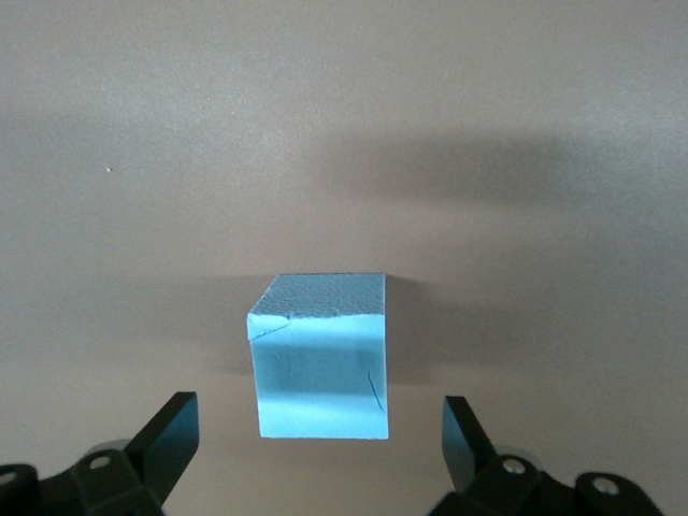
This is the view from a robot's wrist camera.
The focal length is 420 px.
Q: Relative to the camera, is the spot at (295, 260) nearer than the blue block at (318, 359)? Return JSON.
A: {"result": false}
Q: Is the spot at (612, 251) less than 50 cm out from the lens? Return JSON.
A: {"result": true}
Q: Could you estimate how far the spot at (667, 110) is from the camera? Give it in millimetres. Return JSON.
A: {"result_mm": 198}
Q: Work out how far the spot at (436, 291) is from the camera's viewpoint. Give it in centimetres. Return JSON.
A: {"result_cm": 22.9}
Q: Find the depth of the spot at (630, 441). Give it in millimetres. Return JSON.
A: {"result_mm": 248}
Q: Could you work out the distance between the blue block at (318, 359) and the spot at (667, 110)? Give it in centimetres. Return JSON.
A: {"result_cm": 20.2}
